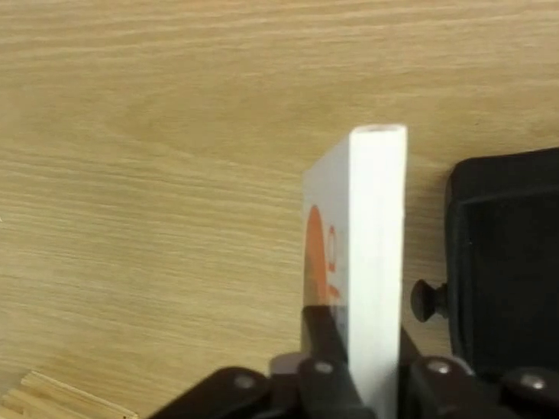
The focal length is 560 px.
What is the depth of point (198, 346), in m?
0.428
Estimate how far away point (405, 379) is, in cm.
13.4
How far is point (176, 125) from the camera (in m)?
0.354
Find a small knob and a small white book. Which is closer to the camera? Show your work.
Small knob: pixel (429, 301), depth ≈ 32.9 cm
Small white book: pixel (376, 252), depth ≈ 13.6 cm
Depths: 13.6 < 32.9
Answer: small white book
